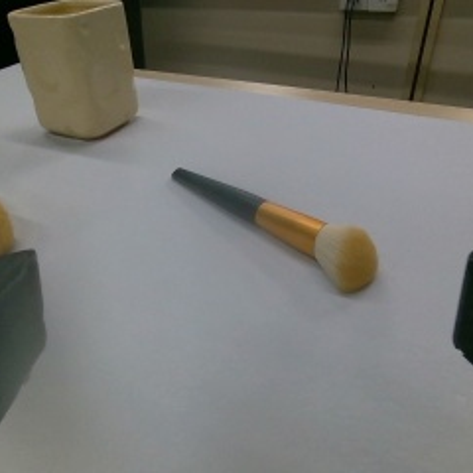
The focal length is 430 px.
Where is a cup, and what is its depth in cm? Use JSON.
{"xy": [69, 32], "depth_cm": 34.3}
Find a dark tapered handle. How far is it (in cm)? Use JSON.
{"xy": [237, 202], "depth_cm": 27.8}
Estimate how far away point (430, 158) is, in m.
0.335
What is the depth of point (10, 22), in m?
0.362
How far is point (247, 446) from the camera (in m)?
0.160
